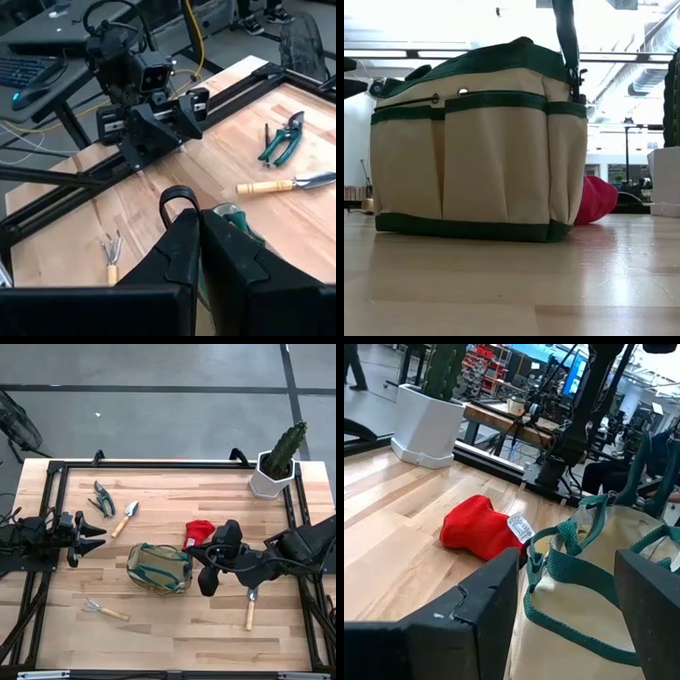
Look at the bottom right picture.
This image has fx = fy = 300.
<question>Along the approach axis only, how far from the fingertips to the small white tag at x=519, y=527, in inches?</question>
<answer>10.4</answer>
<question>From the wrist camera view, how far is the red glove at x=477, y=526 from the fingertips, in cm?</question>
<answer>30.3</answer>
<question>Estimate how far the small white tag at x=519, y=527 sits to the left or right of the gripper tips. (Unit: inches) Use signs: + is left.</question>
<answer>+1.5</answer>
